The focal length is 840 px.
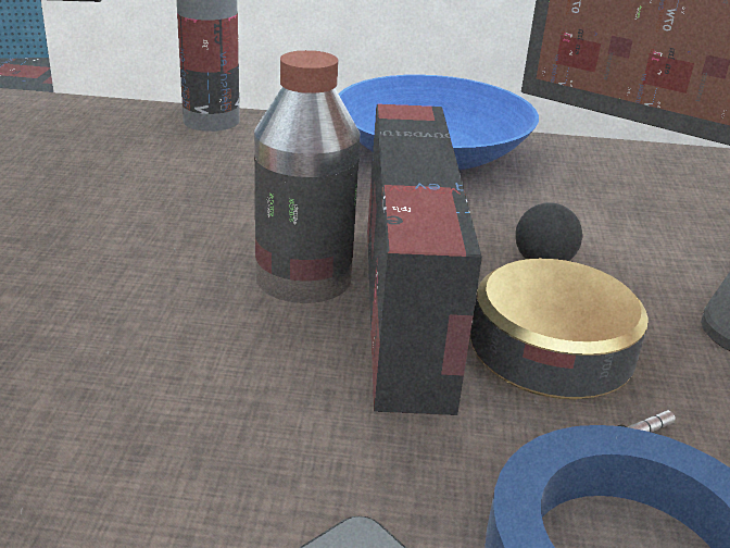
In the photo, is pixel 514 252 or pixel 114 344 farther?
pixel 514 252

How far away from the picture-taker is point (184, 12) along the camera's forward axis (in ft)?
2.094

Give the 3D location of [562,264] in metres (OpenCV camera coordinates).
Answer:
(0.107, -0.005, 0.460)

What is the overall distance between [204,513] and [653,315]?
0.928 feet

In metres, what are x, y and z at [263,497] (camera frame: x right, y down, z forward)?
(-0.043, 0.094, 0.349)

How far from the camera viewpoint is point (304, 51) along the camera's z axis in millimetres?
441

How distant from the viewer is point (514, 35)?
3.363 feet

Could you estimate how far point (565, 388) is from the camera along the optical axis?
1.342 feet

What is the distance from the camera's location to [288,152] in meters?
0.429

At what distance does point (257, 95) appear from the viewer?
3.588 feet

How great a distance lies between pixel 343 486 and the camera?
1.174 feet

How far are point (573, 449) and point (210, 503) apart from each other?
0.152 meters

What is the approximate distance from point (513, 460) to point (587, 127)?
0.808 meters

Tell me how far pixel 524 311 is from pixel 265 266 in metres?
0.147

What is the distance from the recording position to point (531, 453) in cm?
34.8

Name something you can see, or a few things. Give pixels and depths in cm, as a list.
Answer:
- bottle (305,184): 43.7 cm
- box (418,263): 35.7 cm
- can (557,328): 40.7 cm
